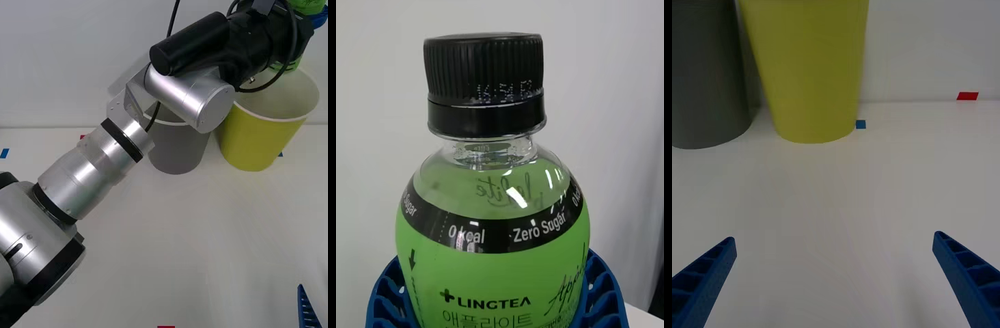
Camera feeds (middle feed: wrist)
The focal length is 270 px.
Of point (636, 128) and point (610, 0), the one with the larger depth is point (636, 128).
The z-distance from the camera to point (625, 130) is six hundred two millimetres.
The photo places point (600, 225) at a depth of six hundred seven millimetres.
The camera sees point (588, 137) at a depth of four hundred ninety-eight millimetres.
In camera coordinates, point (620, 29) has a depth of four hundred ninety-eight millimetres.
Point (573, 4) has a depth from the camera of three hundred ninety-two millimetres.
